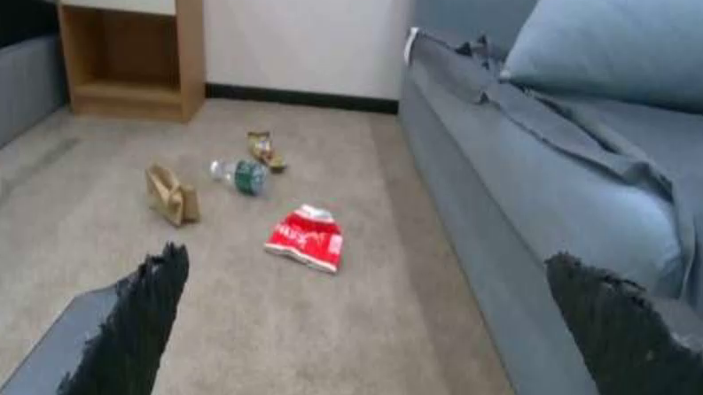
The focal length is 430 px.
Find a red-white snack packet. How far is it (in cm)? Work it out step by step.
Position in the image: (308, 236)
Edges: (278, 224), (341, 247)
Span in the image = √((341 − 278)² + (247 − 224)²) = 67 px
True span ≈ 15.0 cm
Depth = focal length × true span ÷ span in the image = 430 × 15.0 ÷ 67 = 96.3 cm
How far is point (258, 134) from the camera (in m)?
1.39
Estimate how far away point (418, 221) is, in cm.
111.2
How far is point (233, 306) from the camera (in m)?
0.79
